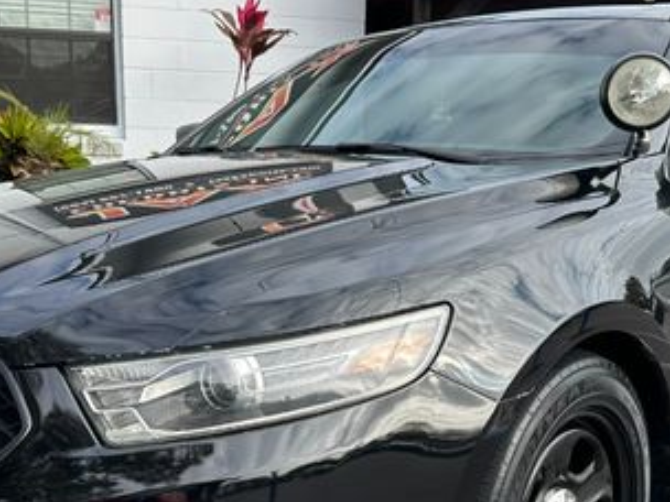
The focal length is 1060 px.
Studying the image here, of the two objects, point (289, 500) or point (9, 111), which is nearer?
point (289, 500)

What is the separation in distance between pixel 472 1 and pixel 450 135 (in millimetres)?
5959

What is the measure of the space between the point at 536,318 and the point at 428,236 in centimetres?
27

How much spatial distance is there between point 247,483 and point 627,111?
1538mm

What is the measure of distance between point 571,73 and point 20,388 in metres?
1.92

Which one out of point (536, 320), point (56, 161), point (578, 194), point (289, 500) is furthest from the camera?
point (56, 161)

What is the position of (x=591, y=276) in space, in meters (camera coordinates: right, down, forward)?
(0.56, 0.06, 2.33)

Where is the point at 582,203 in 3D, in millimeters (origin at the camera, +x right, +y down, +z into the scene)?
(576, -108, 2483)

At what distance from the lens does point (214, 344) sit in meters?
1.79

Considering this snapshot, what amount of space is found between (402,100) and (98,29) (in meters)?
6.02

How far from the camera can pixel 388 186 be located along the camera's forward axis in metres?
2.50

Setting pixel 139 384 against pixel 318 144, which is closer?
pixel 139 384

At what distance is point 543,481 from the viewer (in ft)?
7.46

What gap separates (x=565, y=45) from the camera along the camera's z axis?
10.6 feet

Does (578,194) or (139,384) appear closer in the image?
(139,384)

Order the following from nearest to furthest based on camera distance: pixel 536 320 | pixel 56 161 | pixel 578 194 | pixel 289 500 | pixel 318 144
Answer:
pixel 289 500 < pixel 536 320 < pixel 578 194 < pixel 318 144 < pixel 56 161

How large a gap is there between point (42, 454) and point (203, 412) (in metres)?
0.27

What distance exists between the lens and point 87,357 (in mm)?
1784

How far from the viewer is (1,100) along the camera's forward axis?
27.7ft

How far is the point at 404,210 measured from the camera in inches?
89.3

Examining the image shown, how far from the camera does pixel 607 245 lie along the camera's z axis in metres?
2.43

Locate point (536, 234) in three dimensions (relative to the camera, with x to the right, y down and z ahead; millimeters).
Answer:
(434, -34, 2292)

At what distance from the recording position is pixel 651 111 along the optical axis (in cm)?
274
